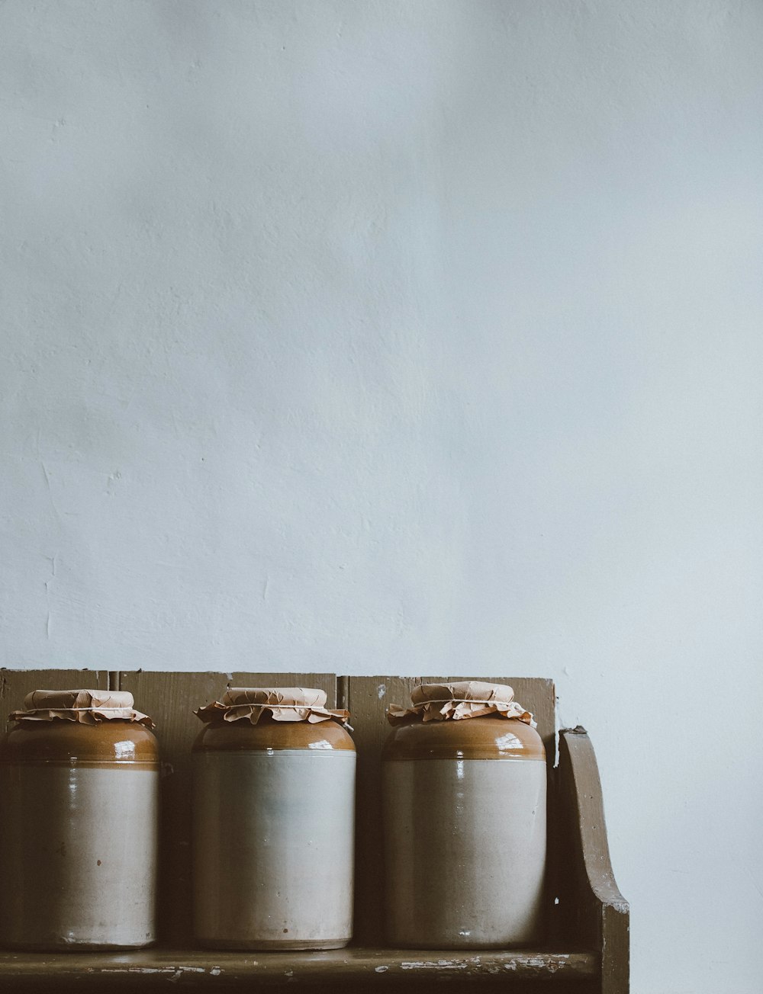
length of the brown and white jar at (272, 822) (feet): 0.9
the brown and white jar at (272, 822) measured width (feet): 0.6
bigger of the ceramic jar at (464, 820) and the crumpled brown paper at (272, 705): ceramic jar
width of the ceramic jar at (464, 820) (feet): 0.6
